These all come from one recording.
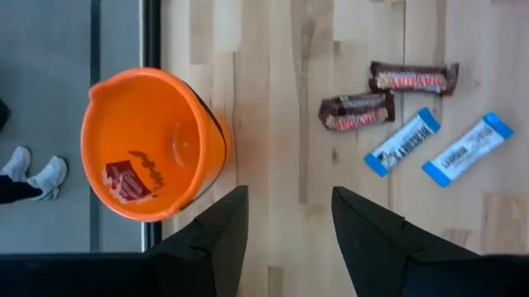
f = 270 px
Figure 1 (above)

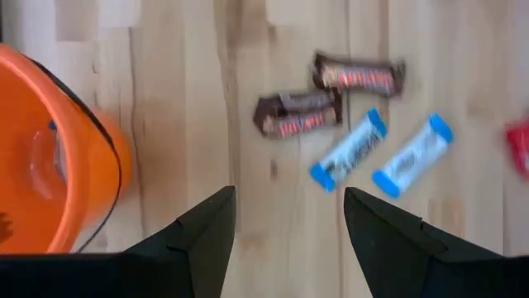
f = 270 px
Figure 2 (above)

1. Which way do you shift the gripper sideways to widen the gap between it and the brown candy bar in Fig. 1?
Left
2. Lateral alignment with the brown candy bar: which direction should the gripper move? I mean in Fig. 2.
Right
